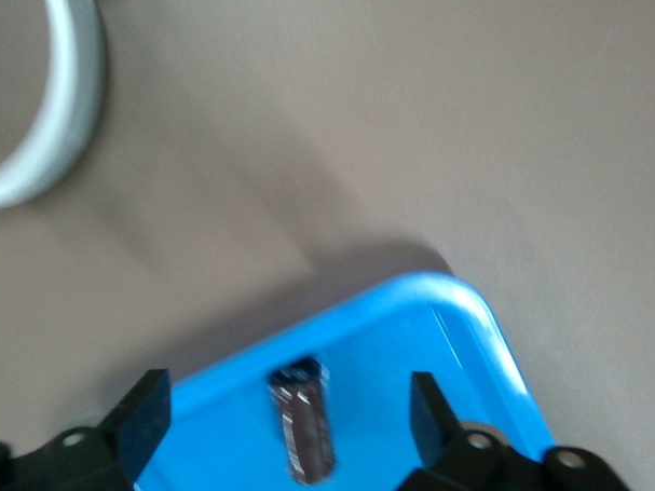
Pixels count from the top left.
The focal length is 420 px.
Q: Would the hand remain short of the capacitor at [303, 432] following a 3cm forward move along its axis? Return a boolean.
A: true
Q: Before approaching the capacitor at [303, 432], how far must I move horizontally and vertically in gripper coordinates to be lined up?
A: right 0.3cm, down 4.8cm
